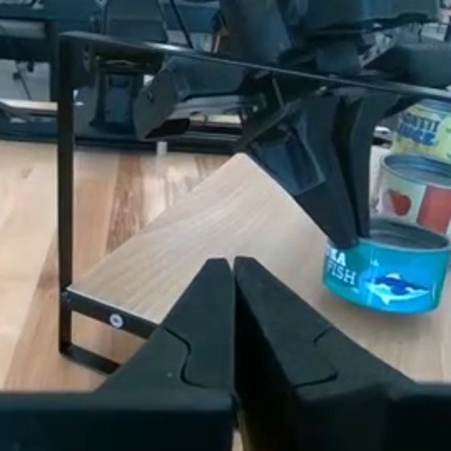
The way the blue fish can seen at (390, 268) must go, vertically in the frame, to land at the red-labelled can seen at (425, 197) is up.
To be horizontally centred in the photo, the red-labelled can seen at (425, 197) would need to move left.
